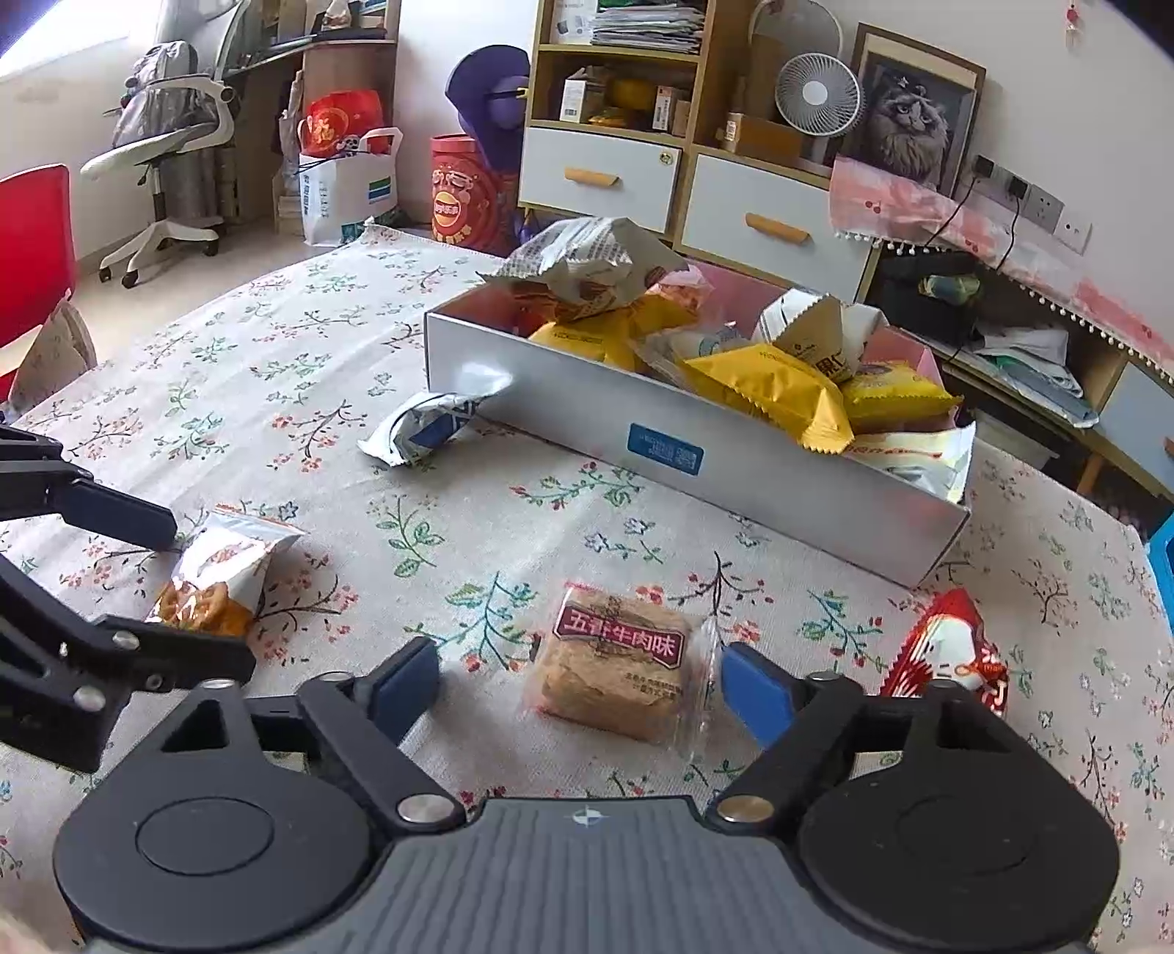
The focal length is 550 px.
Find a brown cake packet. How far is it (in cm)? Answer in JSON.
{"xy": [617, 672], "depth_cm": 14.1}
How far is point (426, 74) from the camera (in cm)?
122.6
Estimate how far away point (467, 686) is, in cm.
15.4
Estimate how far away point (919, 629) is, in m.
0.15
